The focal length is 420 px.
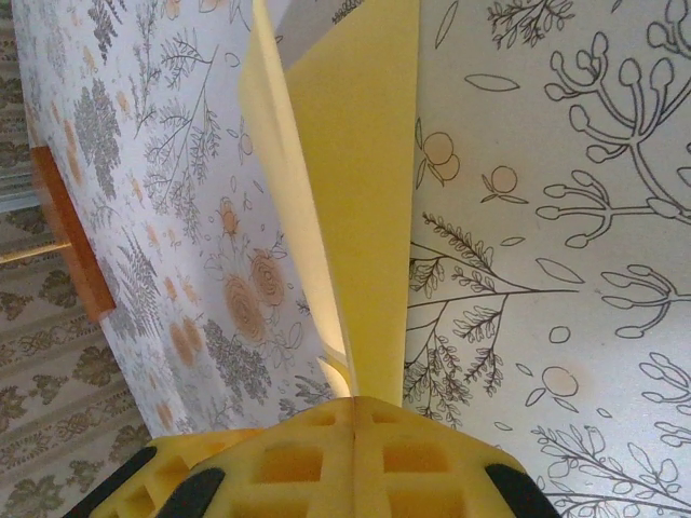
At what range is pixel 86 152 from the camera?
1.259 ft

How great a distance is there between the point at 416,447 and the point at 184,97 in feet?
0.67

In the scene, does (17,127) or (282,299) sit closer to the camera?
(282,299)

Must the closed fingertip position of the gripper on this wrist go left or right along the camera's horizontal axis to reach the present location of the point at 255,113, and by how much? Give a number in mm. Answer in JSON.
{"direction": "left", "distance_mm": 38}

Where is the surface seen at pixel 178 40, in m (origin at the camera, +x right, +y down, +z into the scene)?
(-0.081, -0.103, 0.198)

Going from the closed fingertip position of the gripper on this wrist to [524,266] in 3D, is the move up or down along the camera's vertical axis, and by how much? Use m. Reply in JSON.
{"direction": "up", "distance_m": 0.034}

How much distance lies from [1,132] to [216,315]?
1.843ft

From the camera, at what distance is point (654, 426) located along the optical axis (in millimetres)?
96

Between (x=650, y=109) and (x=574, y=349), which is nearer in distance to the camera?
(x=650, y=109)

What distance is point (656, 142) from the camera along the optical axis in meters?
0.08

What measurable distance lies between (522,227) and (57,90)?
1.470 feet

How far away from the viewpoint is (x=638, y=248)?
3.44 inches

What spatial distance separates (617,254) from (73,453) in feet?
2.51

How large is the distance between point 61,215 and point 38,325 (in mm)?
267

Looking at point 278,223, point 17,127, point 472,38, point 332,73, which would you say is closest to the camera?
point 472,38

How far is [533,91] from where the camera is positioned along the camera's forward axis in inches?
3.64

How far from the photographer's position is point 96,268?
19.84 inches

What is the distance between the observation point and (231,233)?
22.0cm

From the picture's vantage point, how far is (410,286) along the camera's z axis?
139 mm

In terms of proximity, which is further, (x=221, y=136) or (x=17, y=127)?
(x=17, y=127)

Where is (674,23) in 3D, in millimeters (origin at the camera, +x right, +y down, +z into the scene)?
(57, -41, 73)

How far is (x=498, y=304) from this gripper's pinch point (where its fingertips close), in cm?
5.2

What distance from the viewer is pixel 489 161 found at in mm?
105

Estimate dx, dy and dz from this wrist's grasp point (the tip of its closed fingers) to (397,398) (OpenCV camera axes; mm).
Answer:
(17, 16, 63)

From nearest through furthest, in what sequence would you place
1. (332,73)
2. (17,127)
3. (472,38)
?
(472,38) → (332,73) → (17,127)

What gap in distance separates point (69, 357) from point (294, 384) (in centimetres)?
60.9

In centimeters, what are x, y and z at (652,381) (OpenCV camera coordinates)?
(6.8, 2.8, 9.3)
